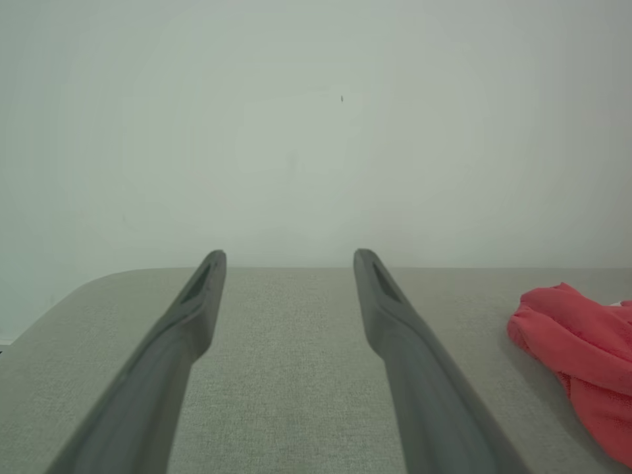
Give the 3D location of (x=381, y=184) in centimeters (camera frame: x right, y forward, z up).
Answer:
(12.0, 60.2, 9.6)

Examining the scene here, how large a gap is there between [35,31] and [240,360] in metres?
0.620

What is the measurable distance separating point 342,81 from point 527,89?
0.319 meters

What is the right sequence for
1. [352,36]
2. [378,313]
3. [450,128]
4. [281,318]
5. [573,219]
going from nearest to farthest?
[378,313]
[281,318]
[352,36]
[450,128]
[573,219]

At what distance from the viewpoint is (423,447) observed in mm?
62

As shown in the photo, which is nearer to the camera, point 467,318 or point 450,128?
point 467,318

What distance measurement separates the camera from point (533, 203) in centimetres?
64.1

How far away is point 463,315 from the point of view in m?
0.369

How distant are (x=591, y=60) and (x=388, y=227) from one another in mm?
439

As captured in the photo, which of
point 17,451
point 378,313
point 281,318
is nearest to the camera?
point 378,313

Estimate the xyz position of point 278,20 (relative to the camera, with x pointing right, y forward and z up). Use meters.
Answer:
(-0.058, 0.505, 0.341)

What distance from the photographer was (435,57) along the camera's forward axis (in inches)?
21.37

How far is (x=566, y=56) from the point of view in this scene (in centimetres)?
56.0

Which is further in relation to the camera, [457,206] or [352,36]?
[457,206]

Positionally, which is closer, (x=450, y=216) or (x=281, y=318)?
(x=281, y=318)

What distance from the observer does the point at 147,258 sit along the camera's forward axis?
23.92 inches

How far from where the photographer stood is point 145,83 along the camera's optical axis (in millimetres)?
512

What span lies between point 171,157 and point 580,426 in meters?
0.624

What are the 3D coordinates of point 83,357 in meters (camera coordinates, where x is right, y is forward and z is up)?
(-0.229, 0.286, -0.120)

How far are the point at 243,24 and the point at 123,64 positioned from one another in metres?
0.208

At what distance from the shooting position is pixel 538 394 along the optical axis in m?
0.270

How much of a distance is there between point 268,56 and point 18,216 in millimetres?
563

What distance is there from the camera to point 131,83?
509 millimetres
